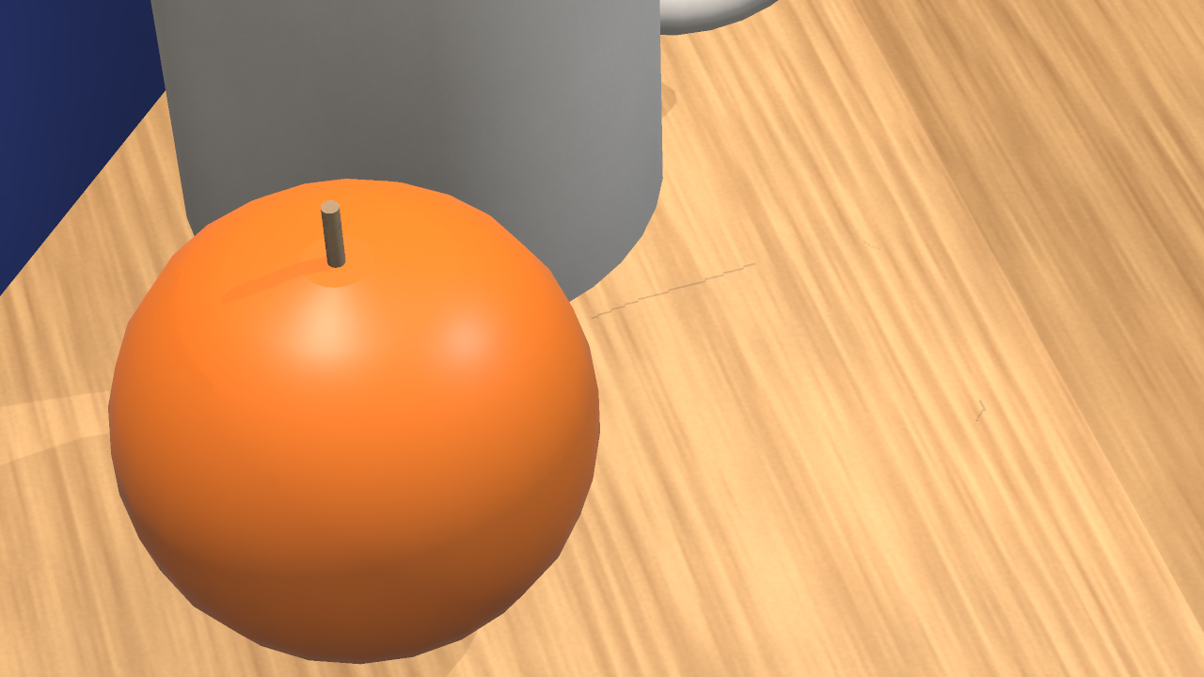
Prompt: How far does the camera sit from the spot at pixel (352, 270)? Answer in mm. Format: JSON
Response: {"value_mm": 440}

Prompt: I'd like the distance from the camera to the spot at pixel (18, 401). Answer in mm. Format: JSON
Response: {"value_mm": 512}

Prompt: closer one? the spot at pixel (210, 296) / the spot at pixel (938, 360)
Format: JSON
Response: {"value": "spot at pixel (210, 296)"}

